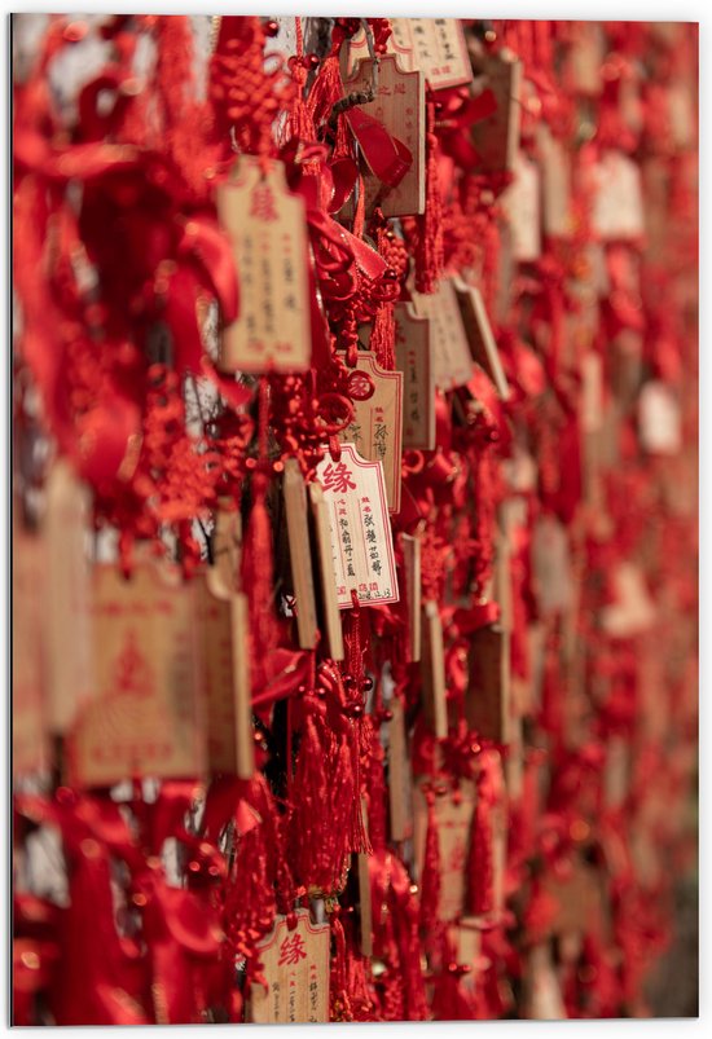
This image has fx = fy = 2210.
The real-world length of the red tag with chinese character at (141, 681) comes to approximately ninety-six millimetres.
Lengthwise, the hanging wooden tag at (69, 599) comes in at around one hundred twenty-two millimetres.
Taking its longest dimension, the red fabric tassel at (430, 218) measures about one hundred twelve millimetres.
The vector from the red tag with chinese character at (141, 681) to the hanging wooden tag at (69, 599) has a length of fifty millimetres.
